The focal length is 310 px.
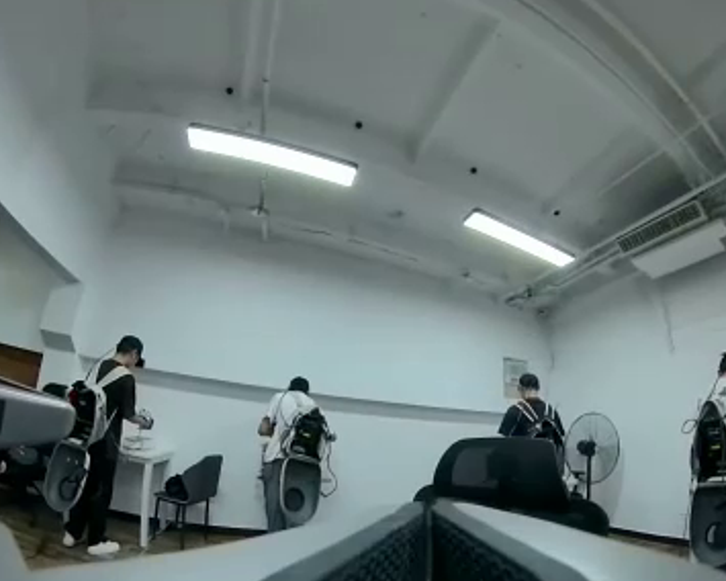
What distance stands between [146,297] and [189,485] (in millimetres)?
1906

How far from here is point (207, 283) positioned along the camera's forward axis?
321.9 cm

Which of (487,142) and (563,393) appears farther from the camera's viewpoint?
(563,393)

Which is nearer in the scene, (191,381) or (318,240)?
(191,381)

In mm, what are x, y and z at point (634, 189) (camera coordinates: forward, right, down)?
(2361, 2607, -1151)

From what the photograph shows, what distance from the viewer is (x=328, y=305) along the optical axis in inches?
136.51

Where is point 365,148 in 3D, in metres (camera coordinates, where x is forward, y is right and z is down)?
(2.672, -0.009, -1.234)

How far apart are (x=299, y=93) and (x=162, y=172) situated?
168.8 cm

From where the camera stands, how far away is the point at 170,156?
2870 mm

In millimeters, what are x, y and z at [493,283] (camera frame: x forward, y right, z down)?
(3750, 1658, -130)

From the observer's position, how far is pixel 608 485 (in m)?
2.422

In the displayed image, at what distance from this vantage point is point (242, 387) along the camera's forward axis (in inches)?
116.06

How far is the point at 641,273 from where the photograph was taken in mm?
2839

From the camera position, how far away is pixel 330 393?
3130mm

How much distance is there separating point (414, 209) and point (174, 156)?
2428mm

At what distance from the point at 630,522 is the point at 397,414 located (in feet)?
9.932

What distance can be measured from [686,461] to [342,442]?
3.623 meters

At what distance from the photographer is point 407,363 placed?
346.0 cm

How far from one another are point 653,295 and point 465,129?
9.218ft

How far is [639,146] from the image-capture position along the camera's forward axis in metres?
1.998

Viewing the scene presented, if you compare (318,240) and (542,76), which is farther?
(318,240)

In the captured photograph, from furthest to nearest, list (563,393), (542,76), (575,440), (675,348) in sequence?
(563,393) > (575,440) > (675,348) > (542,76)

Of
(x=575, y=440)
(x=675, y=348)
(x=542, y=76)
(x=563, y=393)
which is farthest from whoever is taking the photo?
(x=563, y=393)
